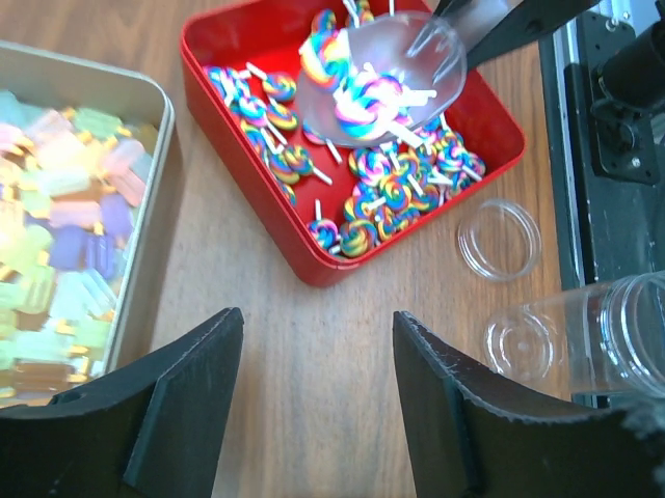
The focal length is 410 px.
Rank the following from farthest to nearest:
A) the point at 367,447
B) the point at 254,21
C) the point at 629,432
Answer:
the point at 254,21, the point at 367,447, the point at 629,432

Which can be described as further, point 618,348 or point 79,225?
point 79,225

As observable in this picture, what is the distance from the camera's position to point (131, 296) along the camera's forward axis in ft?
0.66

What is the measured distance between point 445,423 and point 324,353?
0.19m

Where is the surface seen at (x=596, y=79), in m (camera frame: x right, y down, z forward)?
(0.261, -0.175, 0.405)

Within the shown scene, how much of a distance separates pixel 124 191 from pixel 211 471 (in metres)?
0.20

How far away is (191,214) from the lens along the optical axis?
0.889 feet

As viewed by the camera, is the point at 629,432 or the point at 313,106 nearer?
the point at 629,432

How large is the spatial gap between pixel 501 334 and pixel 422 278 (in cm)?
7.5

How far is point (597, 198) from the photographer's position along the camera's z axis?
371mm

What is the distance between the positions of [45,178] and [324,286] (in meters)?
0.18

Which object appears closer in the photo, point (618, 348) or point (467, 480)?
point (467, 480)

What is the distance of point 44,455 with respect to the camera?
0.05 meters

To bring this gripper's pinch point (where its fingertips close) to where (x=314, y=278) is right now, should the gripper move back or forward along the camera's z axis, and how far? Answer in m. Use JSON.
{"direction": "forward", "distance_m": 0.113}

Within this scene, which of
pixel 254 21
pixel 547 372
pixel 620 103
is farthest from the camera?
pixel 620 103

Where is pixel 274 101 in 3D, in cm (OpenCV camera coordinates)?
(-4.9, -11.4, 30.4)

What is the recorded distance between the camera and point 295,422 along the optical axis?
251 mm

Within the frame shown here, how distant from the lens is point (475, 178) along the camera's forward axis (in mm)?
311

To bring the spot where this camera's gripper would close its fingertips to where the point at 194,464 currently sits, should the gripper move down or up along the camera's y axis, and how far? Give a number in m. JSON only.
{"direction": "down", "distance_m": 0.027}

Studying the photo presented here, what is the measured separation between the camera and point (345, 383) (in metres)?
0.27

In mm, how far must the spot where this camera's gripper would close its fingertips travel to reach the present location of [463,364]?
66

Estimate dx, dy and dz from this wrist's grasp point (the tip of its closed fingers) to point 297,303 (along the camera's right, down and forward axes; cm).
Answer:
(-2.0, 1.0, 12.4)

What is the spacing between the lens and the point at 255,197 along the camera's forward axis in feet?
0.87

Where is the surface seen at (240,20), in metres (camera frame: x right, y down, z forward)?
(-0.067, -0.157, 0.271)

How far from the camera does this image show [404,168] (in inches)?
12.05

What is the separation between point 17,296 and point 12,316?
1.1 cm

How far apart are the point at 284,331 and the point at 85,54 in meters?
0.24
